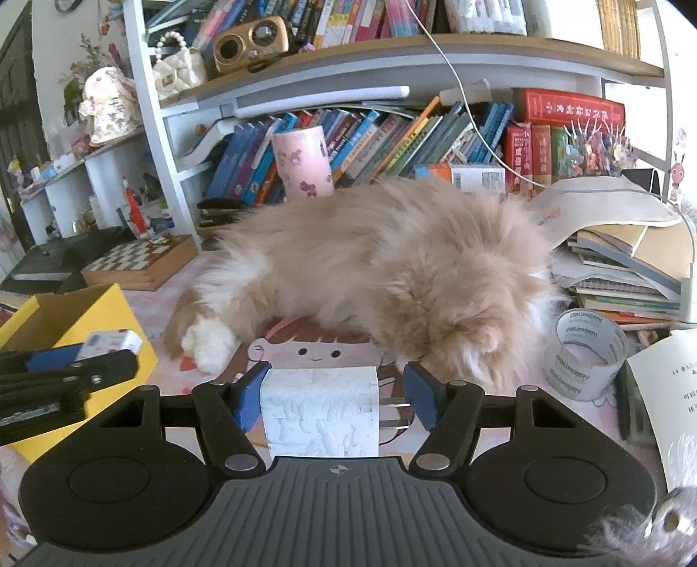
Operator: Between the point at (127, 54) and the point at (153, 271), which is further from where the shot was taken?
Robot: The point at (127, 54)
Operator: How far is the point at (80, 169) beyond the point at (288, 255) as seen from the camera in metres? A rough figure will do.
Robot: Approx. 0.59 m
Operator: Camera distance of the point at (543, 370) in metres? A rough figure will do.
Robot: Approx. 0.25 m
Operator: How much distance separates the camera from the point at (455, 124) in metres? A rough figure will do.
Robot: Approx. 0.46 m
